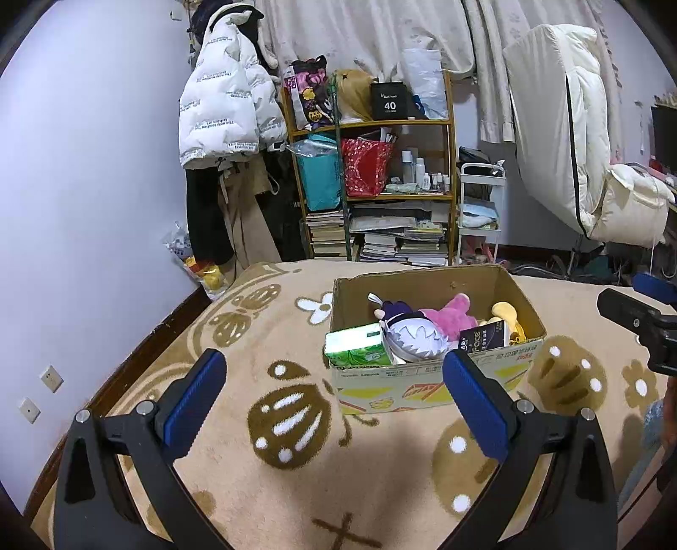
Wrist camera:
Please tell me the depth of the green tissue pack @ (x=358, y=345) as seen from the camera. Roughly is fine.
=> 22cm
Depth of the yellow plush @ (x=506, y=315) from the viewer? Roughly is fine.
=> 27cm
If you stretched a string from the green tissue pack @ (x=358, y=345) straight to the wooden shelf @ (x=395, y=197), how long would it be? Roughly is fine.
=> 94cm
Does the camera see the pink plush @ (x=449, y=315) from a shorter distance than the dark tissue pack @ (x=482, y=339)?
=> no
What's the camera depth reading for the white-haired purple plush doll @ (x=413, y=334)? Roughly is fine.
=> 25cm
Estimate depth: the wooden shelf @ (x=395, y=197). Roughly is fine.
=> 104cm
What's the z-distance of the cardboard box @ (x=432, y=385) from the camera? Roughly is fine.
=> 24cm
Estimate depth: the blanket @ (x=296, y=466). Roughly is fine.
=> 24cm
